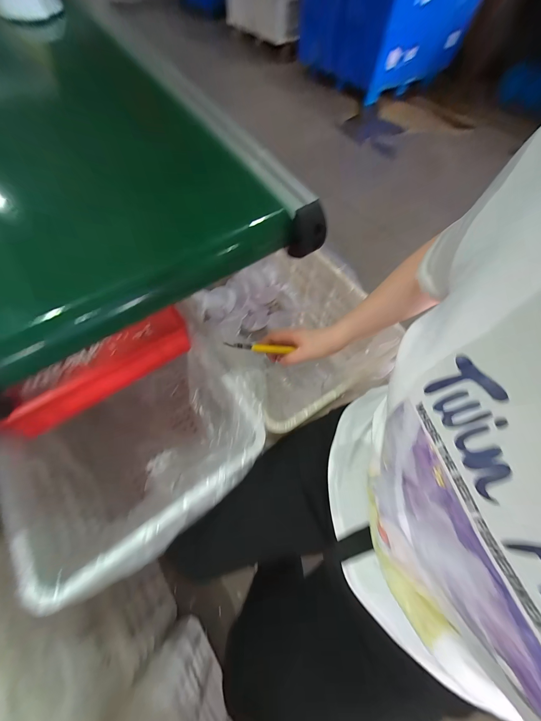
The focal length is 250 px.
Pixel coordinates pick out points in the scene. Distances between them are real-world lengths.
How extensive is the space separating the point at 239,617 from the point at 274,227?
72.3 centimetres

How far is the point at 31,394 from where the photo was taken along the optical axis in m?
0.383

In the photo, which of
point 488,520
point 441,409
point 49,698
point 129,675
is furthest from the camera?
point 129,675

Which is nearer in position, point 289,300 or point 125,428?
point 125,428

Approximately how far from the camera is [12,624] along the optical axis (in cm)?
35.0

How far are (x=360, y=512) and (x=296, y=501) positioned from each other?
0.741 ft

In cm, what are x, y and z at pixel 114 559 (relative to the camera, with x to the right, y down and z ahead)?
(-20.7, 26.4, 33.2)

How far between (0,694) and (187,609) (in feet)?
1.997

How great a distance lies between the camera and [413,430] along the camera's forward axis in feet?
0.612

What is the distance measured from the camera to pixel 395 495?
20.6cm

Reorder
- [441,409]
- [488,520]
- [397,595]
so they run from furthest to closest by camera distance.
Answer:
[397,595]
[441,409]
[488,520]

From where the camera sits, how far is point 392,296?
39.3 cm

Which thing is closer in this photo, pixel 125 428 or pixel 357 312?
pixel 357 312

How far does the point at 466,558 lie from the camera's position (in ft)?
0.484

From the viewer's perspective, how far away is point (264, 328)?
830 millimetres

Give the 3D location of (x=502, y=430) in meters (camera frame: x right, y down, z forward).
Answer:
(0.129, 0.039, 0.140)

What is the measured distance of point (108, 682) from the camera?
44.3 cm

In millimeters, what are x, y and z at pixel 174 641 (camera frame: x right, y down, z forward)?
(-247, 725, 645)

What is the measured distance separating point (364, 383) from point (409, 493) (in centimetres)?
29.3

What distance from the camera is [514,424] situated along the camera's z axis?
5.35 inches

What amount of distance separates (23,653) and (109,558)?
188mm

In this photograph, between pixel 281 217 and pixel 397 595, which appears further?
pixel 281 217

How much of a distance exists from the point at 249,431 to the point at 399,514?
250mm
